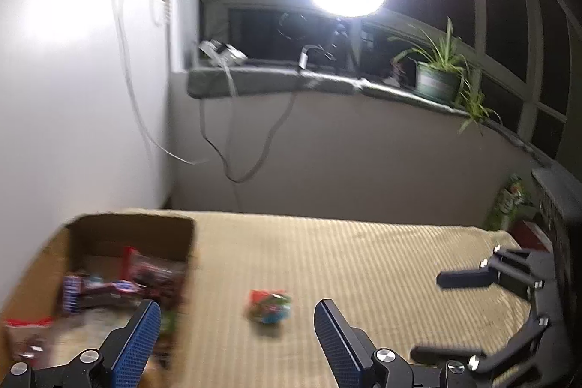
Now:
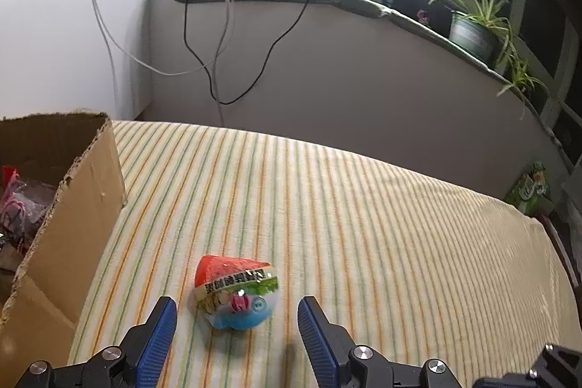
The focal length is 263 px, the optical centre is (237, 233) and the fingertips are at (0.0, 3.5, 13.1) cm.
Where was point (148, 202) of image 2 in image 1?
[214, 266]
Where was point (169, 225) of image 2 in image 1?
[229, 278]
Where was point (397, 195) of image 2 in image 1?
[364, 244]
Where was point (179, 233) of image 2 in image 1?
[234, 281]
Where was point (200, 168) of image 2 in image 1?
[240, 244]
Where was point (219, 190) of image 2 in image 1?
[253, 256]
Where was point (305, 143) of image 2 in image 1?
[301, 219]
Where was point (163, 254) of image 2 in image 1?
[229, 293]
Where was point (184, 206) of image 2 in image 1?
[235, 267]
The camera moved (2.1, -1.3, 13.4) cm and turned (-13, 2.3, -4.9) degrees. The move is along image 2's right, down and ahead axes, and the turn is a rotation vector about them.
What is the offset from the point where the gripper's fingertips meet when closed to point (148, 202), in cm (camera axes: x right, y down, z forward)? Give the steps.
Same point in image 1: (214, 266)
Lens distortion: too large to triangulate
Estimated depth ≈ 17.0 cm
Right of the camera ≈ -6.0 cm
Down from the camera ≈ -2.1 cm
Offset = (right, down, depth) - fingertips = (-6.0, -2.1, 17.0) - (0.0, 3.5, 13.1) = (-6.0, -5.6, 3.9) cm
Between the fingers? no
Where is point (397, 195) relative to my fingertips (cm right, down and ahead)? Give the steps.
Same point in image 1: (364, 244)
Lens distortion: too large to triangulate
Estimated depth ≈ 20.3 cm
Right of the camera ≈ 14.4 cm
Down from the camera ≈ -3.4 cm
Offset = (right, down, depth) - fingertips = (14.4, -3.4, 20.3) - (0.0, 3.5, 13.1) = (14.4, -6.9, 7.2) cm
Between the fingers? no
